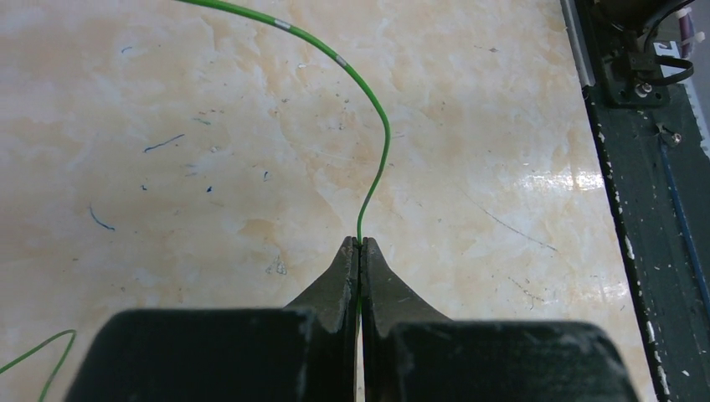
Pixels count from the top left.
Let me know the depth of the spot at (176, 17). I need it in cm. Number only. -> 23.7
The spot at (469, 174) and the spot at (659, 102): which of them is farther from the lens? -> spot at (659, 102)
Depth to the spot at (686, 306), please. I need it in cm. Number only. -> 28.6
Range to the spot at (81, 218)? I need it in cm. Number only. -> 19.5
Distance of the spot at (412, 193) from the lens? I need it in cm. Number only. -> 25.1
